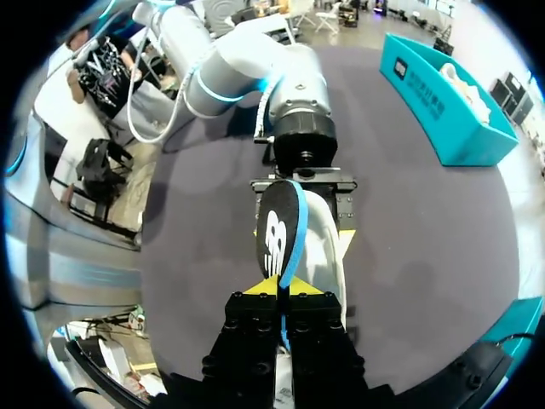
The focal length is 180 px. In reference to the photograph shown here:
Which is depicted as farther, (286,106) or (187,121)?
(187,121)

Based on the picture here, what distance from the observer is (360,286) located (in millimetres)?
217

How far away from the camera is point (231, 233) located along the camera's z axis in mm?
268

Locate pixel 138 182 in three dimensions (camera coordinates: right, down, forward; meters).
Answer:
(-1.507, -0.276, 1.383)

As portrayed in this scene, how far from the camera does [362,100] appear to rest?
1.073 ft

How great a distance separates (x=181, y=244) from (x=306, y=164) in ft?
0.802

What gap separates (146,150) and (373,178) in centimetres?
224.4

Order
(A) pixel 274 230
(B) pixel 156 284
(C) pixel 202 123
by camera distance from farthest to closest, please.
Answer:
(C) pixel 202 123
(B) pixel 156 284
(A) pixel 274 230

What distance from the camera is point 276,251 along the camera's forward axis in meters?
0.117

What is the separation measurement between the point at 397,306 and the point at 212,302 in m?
0.280

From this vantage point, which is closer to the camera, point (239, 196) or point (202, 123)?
point (239, 196)

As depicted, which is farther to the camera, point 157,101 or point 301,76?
point 157,101

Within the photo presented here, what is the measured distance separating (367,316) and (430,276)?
123mm

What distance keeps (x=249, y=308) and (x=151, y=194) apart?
1.256 ft

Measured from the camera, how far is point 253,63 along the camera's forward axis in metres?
0.183

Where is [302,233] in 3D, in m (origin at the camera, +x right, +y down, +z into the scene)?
(0.010, 0.013, 0.098)

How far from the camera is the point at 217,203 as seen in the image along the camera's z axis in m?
0.288

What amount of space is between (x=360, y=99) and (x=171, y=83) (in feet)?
10.239

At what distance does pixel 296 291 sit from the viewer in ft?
0.304

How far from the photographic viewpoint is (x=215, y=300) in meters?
0.236

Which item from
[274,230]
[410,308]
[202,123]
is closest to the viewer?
[274,230]

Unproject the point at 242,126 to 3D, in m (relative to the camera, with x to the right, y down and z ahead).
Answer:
(-0.088, -0.173, 0.339)

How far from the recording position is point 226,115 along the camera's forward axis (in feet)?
1.185
